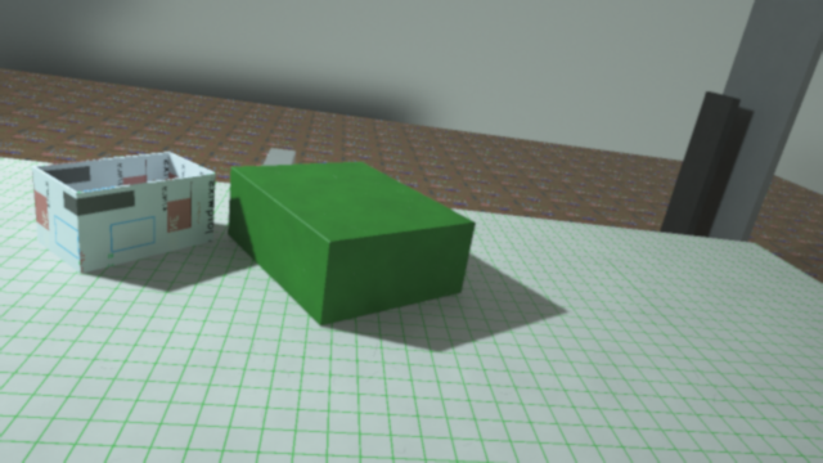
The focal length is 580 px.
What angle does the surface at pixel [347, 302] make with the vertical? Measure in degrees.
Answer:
0°
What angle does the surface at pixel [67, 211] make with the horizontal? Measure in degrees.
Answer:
90°
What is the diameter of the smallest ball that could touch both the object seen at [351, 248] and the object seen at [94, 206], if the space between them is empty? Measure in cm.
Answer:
2.2 centimeters
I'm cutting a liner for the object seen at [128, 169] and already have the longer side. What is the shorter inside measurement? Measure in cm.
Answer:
8.9 centimeters
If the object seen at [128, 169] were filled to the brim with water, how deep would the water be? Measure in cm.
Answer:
8.3 centimeters
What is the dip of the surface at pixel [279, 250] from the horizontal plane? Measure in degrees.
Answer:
90°
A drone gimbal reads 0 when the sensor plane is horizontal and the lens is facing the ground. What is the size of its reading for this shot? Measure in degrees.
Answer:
69°
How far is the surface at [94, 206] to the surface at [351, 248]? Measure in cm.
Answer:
25.7 centimeters
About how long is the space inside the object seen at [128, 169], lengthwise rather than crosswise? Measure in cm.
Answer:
14.9 centimeters
